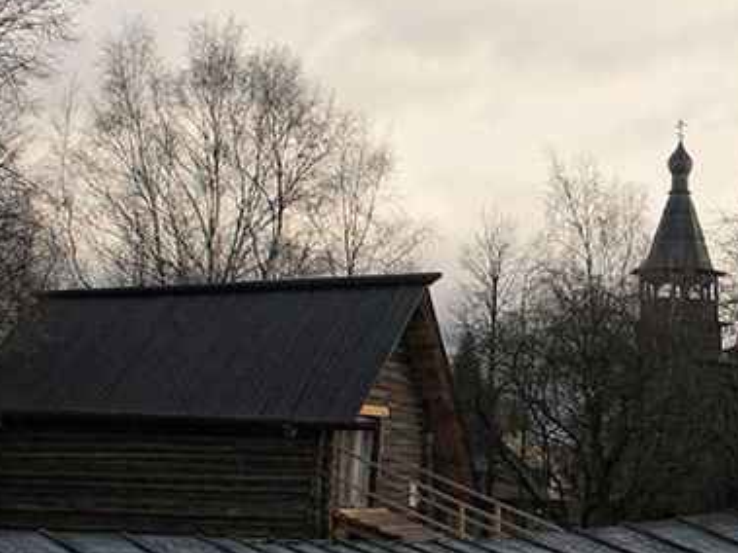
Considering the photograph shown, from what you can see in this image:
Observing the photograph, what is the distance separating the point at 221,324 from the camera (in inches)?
1088

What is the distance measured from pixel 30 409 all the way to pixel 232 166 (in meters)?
15.5

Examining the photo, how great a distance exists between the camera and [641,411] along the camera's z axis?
1491 inches

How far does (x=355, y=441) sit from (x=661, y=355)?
1504 cm

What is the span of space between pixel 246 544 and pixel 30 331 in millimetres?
13225

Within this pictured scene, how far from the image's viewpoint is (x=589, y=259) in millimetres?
43975

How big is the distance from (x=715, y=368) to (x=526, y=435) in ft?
25.8

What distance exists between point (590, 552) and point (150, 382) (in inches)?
462

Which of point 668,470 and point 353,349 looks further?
point 668,470

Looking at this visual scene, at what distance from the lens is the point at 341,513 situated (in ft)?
79.3

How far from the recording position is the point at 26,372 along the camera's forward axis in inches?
1074

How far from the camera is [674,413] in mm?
37250

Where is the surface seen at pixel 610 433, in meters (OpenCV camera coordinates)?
(7.50, 4.87, 40.21)

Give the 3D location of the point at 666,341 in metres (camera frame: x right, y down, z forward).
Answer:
(8.78, 1.90, 38.10)

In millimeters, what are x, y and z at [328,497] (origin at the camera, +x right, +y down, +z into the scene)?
(-733, 4030, 24016)

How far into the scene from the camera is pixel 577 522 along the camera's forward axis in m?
38.7

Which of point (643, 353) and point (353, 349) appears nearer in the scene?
point (353, 349)

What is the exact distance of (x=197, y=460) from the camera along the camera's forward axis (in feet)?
82.7

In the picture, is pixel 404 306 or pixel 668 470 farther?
pixel 668 470

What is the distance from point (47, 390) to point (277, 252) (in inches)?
563

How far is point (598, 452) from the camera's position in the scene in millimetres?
38775
